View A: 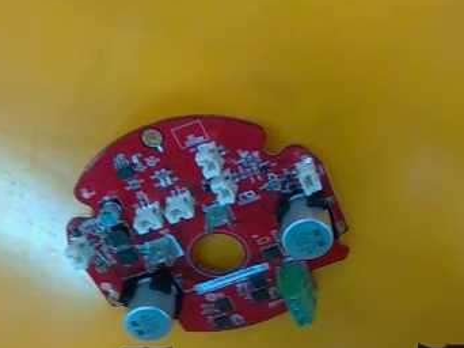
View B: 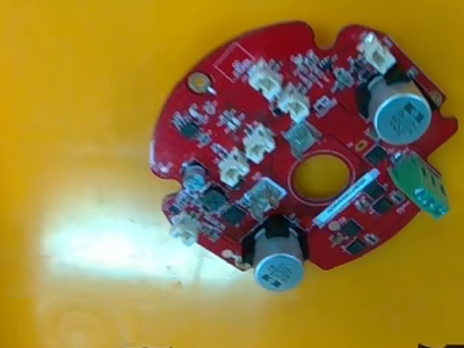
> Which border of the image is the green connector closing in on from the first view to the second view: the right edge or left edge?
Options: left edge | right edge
right edge
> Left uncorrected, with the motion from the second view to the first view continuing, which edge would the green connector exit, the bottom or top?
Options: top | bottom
bottom
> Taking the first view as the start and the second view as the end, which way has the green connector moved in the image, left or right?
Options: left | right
right
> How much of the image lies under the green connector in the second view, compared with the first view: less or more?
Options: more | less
more
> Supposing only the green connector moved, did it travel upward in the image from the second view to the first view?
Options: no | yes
no
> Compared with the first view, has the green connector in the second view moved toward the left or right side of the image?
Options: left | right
right
